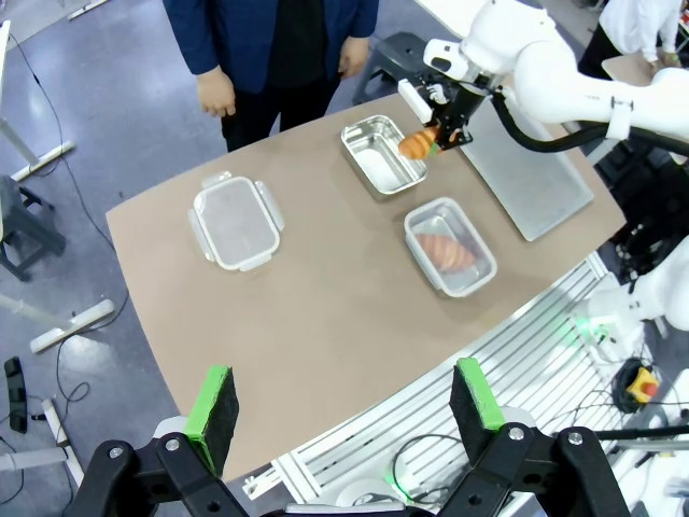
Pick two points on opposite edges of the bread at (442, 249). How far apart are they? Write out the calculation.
Physical span ≈ 10.5 cm
Edge pixels: (427, 234), (463, 270)
Span in the image = sqrt((463 - 427)^2 + (270 - 234)^2) = 51 px
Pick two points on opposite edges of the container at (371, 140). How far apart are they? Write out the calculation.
Physical span ≈ 18.1 cm
Edge pixels: (359, 122), (404, 189)
Span in the image = sqrt((404 - 359)^2 + (189 - 122)^2) = 81 px
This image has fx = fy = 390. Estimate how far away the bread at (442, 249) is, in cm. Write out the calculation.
Distance = focal length * physical span / span in the image = 390 * 10.5 / 51 = 80.3 cm
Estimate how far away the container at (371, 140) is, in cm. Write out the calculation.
Distance = focal length * physical span / span in the image = 390 * 18.1 / 81 = 87.1 cm
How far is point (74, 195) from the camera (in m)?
1.669
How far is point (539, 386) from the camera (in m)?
0.862
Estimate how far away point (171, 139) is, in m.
1.839
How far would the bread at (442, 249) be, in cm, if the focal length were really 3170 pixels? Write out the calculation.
Distance = focal length * physical span / span in the image = 3170 * 10.5 / 51 = 652.6 cm
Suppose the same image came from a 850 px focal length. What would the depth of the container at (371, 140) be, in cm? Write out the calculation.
Distance = focal length * physical span / span in the image = 850 * 18.1 / 81 = 189.9 cm
